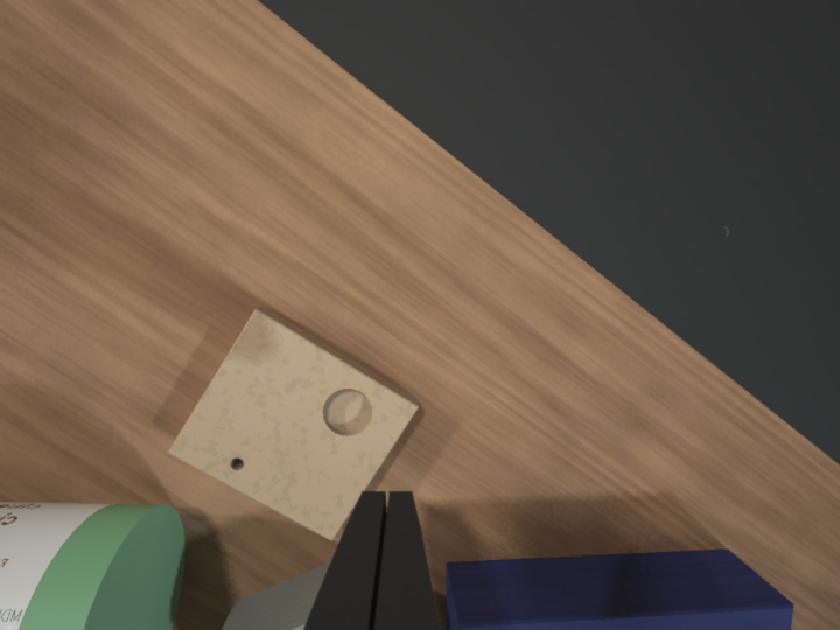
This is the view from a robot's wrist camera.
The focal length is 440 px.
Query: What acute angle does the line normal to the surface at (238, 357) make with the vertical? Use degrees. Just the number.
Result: 0
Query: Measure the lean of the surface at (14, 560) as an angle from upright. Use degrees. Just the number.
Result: 26
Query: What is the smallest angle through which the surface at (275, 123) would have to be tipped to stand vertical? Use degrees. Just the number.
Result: 90
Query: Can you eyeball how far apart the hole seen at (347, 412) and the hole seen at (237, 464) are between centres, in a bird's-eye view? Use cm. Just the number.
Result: 4.2
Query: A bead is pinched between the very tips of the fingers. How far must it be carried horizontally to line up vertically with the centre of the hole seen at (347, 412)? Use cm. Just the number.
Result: 1.8
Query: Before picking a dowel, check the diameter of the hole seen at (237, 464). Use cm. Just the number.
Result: 0.5
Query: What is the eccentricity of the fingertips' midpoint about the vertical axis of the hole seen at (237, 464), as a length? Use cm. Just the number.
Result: 5.3
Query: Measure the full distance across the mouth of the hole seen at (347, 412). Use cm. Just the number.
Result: 1.7
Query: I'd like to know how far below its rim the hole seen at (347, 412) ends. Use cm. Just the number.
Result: 0.4
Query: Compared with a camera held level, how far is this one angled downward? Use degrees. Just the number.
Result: 82
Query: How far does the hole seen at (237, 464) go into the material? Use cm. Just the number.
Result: 0.6
